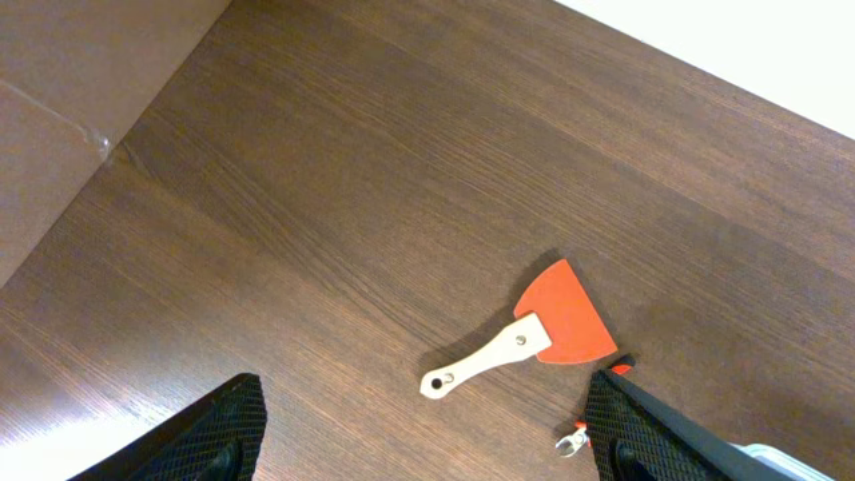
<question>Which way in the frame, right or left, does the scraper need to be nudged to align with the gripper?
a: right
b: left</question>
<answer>b</answer>
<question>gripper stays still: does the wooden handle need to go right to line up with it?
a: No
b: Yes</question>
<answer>a</answer>
